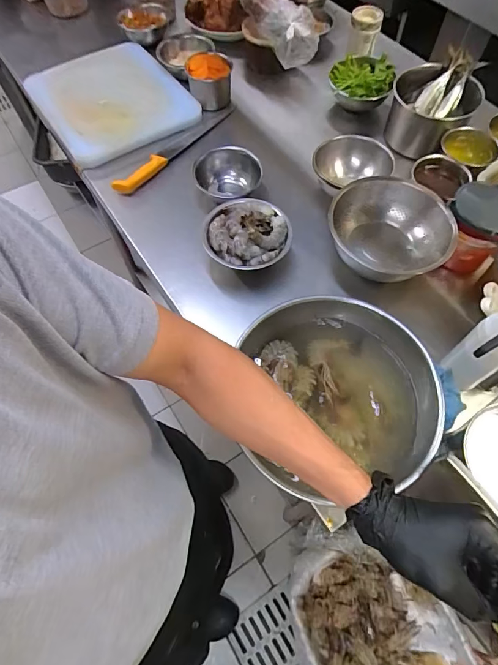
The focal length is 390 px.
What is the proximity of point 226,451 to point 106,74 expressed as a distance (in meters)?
1.27

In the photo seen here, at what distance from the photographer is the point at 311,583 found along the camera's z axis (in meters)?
0.86

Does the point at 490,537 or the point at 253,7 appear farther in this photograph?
the point at 253,7

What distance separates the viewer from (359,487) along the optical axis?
1.160 ft

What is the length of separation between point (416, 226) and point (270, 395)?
558 mm

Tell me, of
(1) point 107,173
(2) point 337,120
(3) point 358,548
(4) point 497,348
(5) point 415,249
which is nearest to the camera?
(4) point 497,348

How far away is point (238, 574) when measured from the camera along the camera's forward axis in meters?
1.30

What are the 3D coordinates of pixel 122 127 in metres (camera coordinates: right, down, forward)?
(-0.337, -0.548, 1.043)

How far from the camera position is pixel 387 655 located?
810 millimetres

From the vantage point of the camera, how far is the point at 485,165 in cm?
82.1

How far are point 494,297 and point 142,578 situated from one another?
24.60 inches

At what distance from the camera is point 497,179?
0.83 meters

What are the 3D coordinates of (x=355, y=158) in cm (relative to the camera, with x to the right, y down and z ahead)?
(24.0, -39.3, 88.4)

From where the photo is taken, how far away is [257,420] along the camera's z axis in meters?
0.39

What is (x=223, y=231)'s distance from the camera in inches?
29.43

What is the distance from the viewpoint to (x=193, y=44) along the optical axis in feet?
3.85

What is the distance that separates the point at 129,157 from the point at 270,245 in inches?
18.49

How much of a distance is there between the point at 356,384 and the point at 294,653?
102.0 cm

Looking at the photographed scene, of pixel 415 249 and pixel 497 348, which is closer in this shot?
pixel 497 348

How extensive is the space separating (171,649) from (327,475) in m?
0.40

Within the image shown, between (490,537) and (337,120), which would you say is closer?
(490,537)

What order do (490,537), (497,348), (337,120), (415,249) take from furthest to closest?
1. (337,120)
2. (415,249)
3. (497,348)
4. (490,537)

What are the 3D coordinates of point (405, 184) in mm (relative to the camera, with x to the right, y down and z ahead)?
(310, -293, 774)
